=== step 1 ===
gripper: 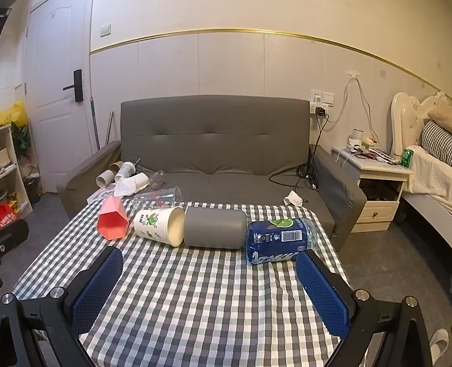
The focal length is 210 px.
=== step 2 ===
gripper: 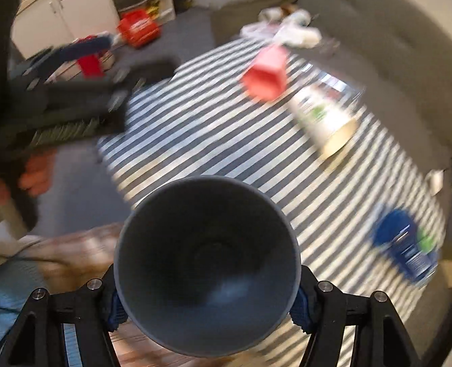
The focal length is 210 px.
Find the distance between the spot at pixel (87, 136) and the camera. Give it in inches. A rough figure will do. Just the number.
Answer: 3
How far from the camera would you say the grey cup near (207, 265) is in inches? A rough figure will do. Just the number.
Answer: 5
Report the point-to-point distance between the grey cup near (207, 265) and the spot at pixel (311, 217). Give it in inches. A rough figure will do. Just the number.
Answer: 6
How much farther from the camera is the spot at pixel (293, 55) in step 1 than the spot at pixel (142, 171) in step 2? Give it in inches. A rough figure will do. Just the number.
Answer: 32
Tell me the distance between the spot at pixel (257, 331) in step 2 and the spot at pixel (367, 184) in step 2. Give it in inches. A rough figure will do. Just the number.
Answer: 11
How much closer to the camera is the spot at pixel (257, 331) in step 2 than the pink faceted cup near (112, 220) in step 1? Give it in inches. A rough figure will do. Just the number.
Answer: 12
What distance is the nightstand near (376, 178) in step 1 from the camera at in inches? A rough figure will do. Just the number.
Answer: 38
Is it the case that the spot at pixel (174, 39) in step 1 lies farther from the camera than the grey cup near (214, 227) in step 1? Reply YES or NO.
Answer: YES
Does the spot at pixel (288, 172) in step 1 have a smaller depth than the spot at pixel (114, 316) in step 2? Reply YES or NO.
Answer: NO
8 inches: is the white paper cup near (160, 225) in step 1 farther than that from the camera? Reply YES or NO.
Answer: YES
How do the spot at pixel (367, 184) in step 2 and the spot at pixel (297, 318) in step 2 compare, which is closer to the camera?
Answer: spot at pixel (297, 318) in step 2
